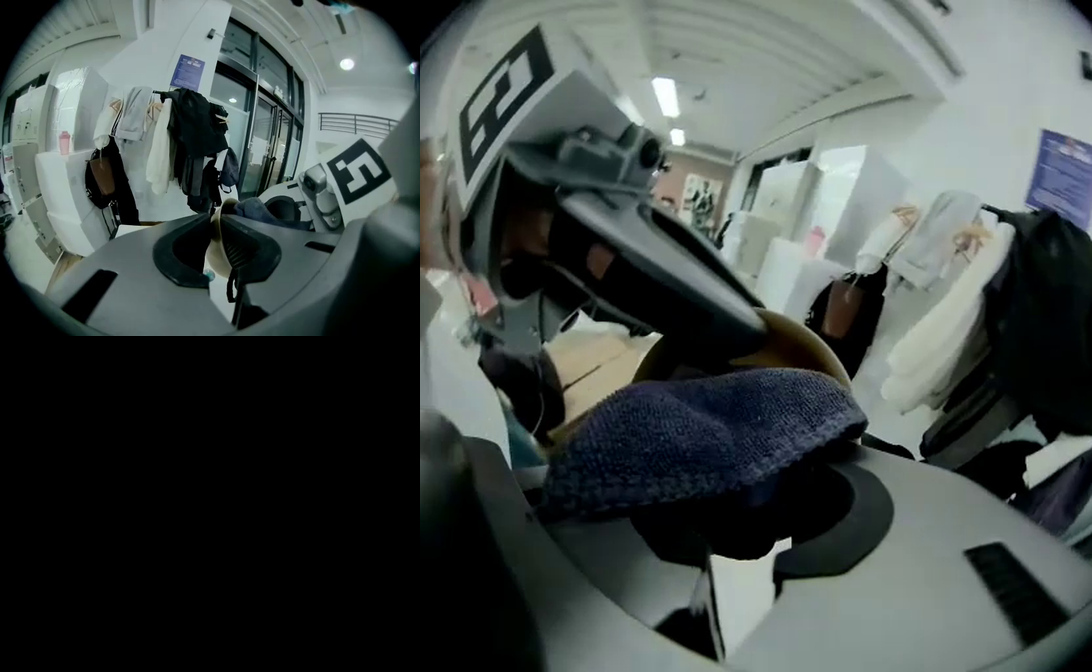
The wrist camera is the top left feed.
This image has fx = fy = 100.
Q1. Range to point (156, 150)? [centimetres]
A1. 56 centimetres.

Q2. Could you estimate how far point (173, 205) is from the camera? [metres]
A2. 1.12 metres.

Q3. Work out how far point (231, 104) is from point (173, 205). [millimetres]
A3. 1817 millimetres.

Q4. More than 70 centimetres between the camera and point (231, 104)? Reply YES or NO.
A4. YES.

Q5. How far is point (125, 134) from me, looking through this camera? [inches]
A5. 21 inches.

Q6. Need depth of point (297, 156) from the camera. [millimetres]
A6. 2813 millimetres.

